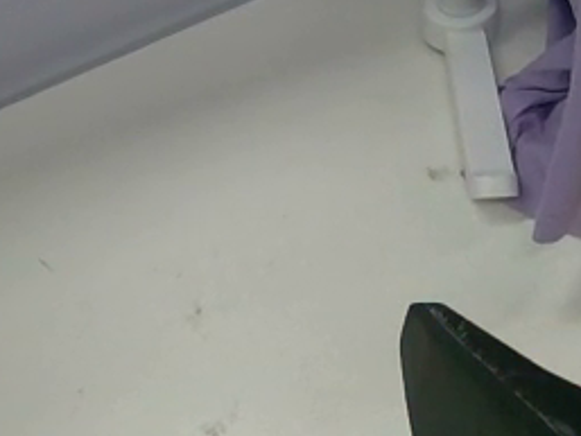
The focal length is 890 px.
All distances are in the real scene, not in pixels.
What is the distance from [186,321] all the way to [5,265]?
6.44 inches

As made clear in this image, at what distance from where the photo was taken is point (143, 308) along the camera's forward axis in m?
0.61

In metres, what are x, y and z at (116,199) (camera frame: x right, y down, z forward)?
(-0.135, -0.014, 0.677)

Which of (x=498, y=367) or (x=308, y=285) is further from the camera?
(x=308, y=285)

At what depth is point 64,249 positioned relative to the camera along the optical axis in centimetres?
65.8

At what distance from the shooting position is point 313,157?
66.4cm

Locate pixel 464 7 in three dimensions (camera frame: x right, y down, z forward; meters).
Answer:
(0.130, -0.159, 0.681)

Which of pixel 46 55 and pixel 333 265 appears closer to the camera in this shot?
pixel 333 265

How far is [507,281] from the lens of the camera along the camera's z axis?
57.1 cm

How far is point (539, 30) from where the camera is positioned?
2.276ft

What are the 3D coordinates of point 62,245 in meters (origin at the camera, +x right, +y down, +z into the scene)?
(-0.174, 0.021, 0.660)

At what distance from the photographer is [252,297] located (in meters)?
0.60

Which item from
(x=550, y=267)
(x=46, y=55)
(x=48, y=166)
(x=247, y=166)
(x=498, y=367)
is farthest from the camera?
(x=46, y=55)

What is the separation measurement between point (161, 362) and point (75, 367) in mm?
62

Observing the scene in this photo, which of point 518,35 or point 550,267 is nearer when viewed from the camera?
point 550,267

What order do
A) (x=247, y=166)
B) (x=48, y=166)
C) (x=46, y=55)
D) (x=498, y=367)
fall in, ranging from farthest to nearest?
1. (x=46, y=55)
2. (x=48, y=166)
3. (x=247, y=166)
4. (x=498, y=367)

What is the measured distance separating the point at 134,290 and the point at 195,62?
0.750ft

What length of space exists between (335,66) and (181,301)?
0.24 meters

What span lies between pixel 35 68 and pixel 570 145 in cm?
50.4

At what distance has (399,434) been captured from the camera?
0.52m

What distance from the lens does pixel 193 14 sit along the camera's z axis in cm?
79.5

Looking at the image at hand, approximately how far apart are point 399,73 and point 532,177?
15.3cm

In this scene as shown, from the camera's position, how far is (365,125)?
67.2 cm
